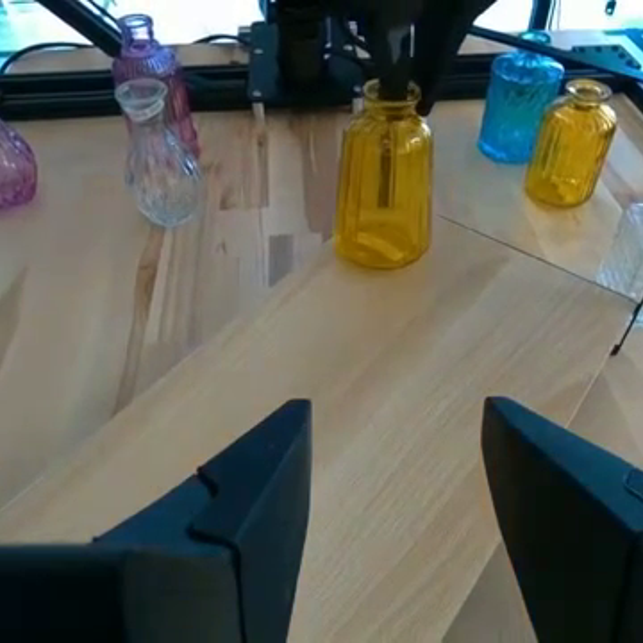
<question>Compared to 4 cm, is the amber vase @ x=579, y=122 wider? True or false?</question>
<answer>True.</answer>
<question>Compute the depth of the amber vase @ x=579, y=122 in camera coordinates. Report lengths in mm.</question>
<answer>466</answer>
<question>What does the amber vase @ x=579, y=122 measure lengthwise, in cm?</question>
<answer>10.3</answer>
